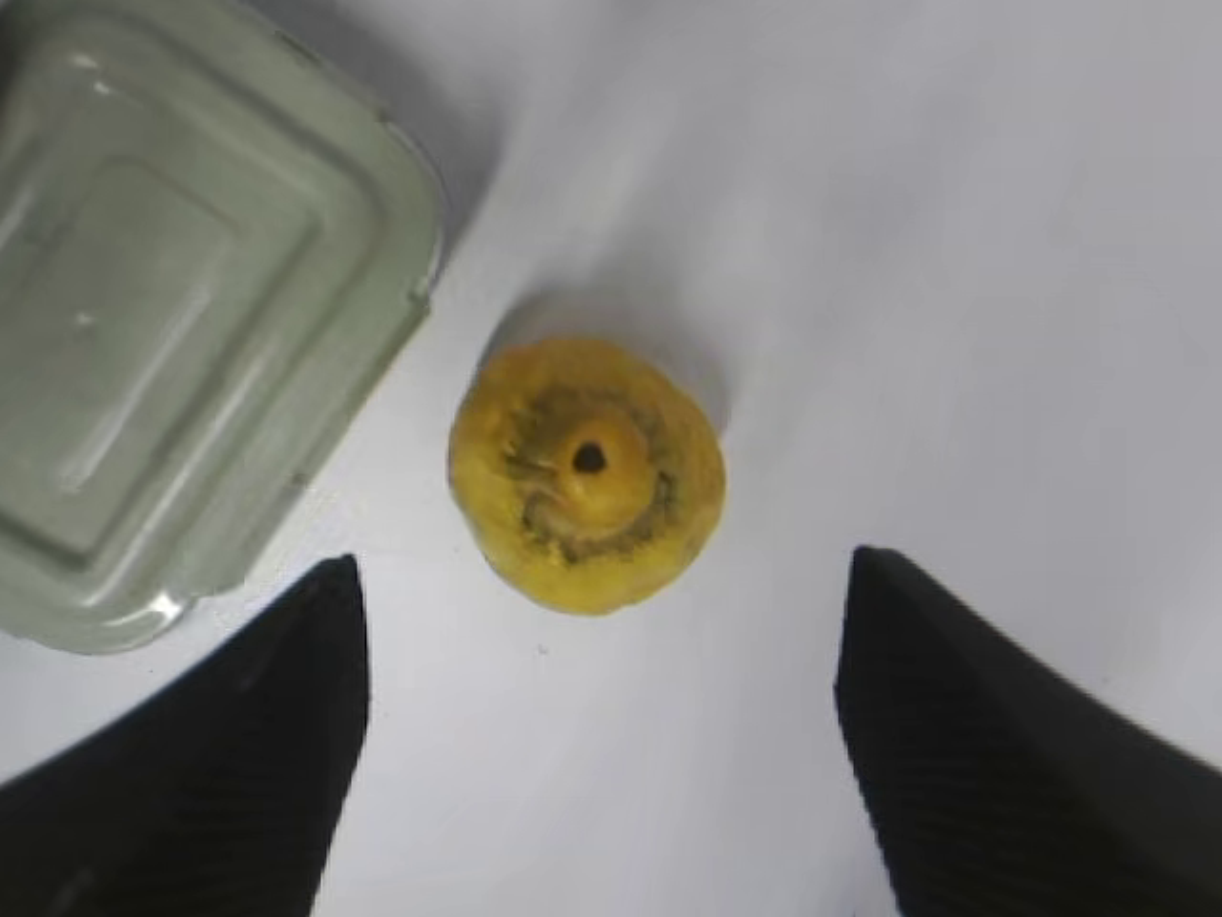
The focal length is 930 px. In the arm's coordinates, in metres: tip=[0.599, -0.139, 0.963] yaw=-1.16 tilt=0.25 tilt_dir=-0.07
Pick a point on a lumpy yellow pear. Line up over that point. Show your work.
Lumpy yellow pear: at (587, 476)
Spot straight below the gripper: (559, 477)
Error right in the image ~ 0.006 m
Error up in the image ~ 0.001 m
Image right, in the arm's axes = (cos(yaw), sin(yaw)) = (cos(-1.16), sin(-1.16)) = (0.399, -0.917)
Image up, in the arm's axes = (-sin(yaw), cos(yaw)) = (0.917, 0.399)
Move = error right * image right + error up * image up = 0.006 * (0.399, -0.917) + 0.001 * (0.917, 0.399) = (0.003, -0.005) m
Goal = tip + move = (0.599, -0.139) + (0.003, -0.005) = (0.602, -0.144) m
Distance to move = sqrt(0.003**2 + (-0.005)**2) = 0.006 m
Already lined up (within 0.02 m)? 0.006 < 0.02, so yes
